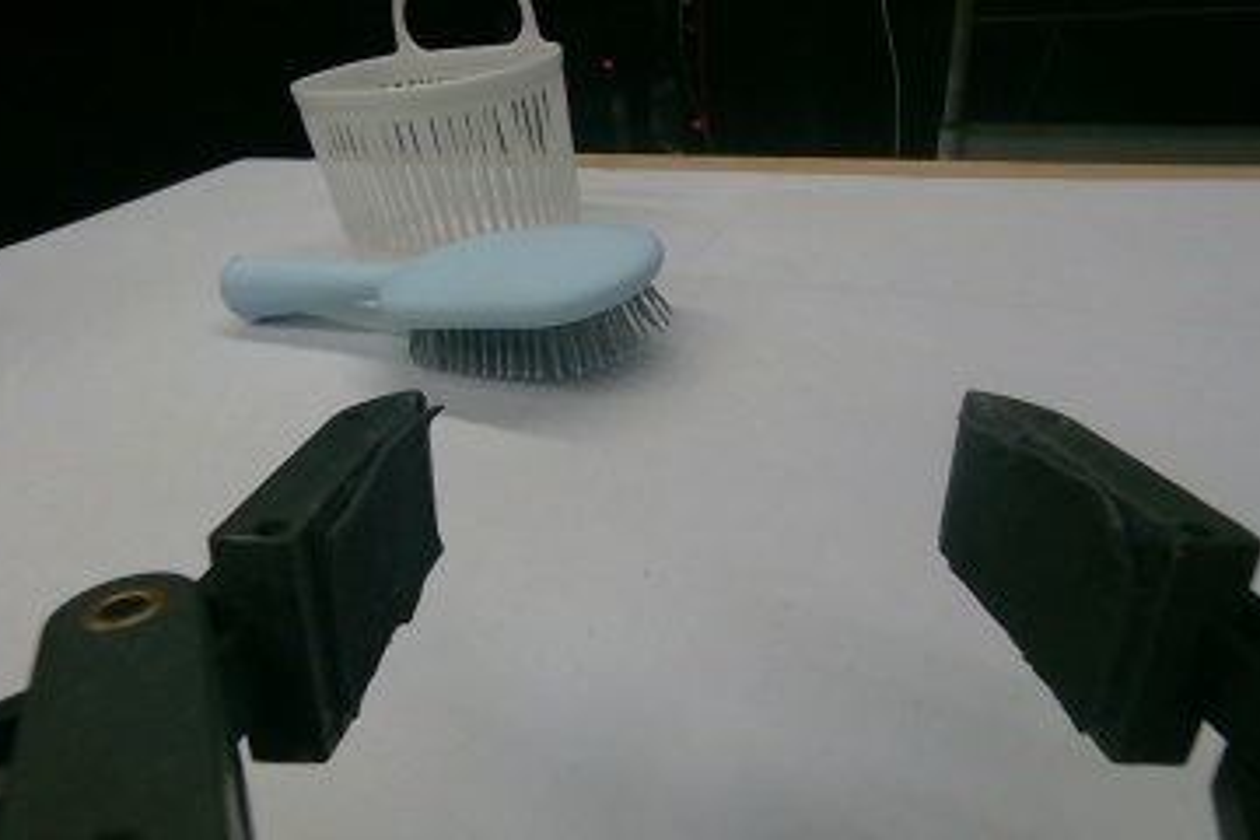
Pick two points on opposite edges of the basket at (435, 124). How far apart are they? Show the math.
True size ≈ 11.8 cm
Edges: (314, 147), (564, 95)
Size in the image = √((564 − 314)² + (147 − 95)²) = 255 px
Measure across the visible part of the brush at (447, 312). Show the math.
True size ≈ 4.7 cm
Edges: (441, 251), (453, 373)
Size in the image = √((453 − 441)² + (373 − 251)²) = 123 px
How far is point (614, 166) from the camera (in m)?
0.556
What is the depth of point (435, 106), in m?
0.311
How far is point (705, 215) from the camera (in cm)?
41.1
